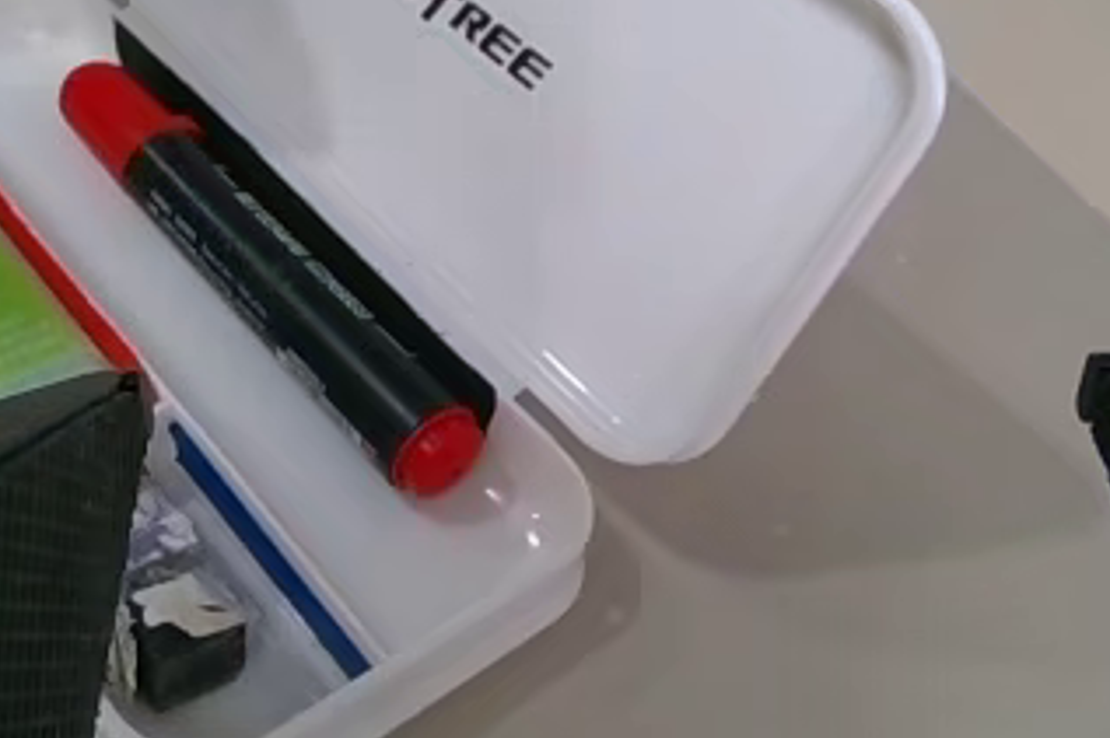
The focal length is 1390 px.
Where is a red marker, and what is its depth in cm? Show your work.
Location: (407, 421)
Edges: (234, 306), (300, 243)
Span in the image = √((300 − 234)² + (306 − 243)²) = 91 px
True span ≈ 1.7 cm
Distance = focal length × true span / span in the image = 1390 × 1.7 / 91 = 26.0 cm
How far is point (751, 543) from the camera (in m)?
0.24
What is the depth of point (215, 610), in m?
0.22
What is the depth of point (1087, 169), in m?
0.34
